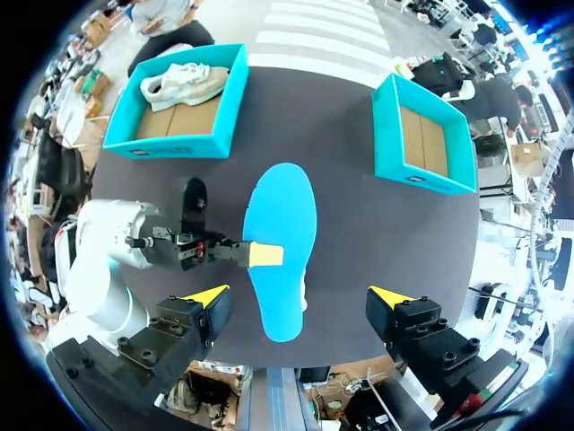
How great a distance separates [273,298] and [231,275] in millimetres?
280

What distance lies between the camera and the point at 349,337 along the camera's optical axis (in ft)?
1.702

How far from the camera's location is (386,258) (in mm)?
524

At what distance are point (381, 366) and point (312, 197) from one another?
216.7cm

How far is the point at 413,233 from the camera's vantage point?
1.761 ft

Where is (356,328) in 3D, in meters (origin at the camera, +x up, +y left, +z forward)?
(-0.346, -0.184, 0.520)

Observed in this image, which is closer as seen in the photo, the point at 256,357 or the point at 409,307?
the point at 409,307

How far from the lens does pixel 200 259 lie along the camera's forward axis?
0.628 feet

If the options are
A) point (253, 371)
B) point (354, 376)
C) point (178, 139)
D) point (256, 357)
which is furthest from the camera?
point (354, 376)

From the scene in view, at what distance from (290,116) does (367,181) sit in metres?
0.285

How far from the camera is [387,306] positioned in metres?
0.080

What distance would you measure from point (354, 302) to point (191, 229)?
493mm

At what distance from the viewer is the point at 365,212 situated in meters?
0.508

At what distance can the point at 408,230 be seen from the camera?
0.533 m

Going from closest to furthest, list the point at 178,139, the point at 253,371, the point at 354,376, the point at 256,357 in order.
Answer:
the point at 178,139 < the point at 256,357 < the point at 253,371 < the point at 354,376

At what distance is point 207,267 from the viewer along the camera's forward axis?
0.453 m

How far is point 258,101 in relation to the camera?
45.3 cm

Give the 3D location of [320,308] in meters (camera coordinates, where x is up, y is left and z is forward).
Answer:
(-0.251, -0.061, 0.501)

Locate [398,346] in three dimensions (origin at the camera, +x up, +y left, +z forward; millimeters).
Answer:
(-55, -44, 62)

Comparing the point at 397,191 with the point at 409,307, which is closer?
the point at 409,307

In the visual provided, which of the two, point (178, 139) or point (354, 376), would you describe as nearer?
point (178, 139)

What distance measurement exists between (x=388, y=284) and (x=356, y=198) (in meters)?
0.292

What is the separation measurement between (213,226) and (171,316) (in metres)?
0.428
